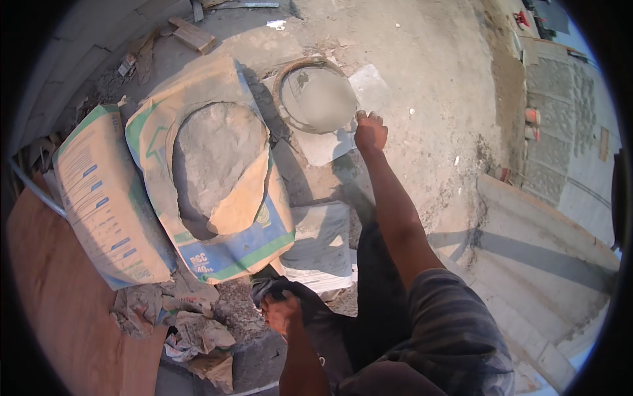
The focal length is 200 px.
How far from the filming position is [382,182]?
428 mm

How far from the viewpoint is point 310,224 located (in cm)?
81.9

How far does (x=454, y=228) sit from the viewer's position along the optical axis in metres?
1.537

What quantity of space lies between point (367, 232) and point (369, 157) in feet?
0.955

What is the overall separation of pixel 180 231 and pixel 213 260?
129 mm

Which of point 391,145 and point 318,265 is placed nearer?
point 318,265

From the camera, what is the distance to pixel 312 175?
2.945 ft

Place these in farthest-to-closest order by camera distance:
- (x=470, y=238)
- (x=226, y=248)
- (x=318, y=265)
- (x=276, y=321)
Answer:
(x=470, y=238), (x=318, y=265), (x=226, y=248), (x=276, y=321)

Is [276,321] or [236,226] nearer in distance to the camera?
[276,321]

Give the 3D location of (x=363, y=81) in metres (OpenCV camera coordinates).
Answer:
(0.200, -0.519, 0.751)

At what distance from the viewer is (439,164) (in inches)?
48.76

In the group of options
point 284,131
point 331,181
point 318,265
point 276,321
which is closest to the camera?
point 276,321

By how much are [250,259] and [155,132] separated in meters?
0.468

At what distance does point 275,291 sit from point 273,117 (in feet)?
1.958

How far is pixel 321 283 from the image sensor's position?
95.5 cm

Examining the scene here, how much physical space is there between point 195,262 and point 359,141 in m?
0.568

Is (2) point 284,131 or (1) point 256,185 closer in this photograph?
(1) point 256,185

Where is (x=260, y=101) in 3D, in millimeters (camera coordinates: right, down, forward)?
(-207, -370, 665)

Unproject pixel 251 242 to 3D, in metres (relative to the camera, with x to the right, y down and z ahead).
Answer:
(-0.202, 0.126, 0.599)

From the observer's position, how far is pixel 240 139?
1.805ft

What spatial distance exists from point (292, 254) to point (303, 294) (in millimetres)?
282

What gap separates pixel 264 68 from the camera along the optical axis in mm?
608

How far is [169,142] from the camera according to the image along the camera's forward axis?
1.389 ft
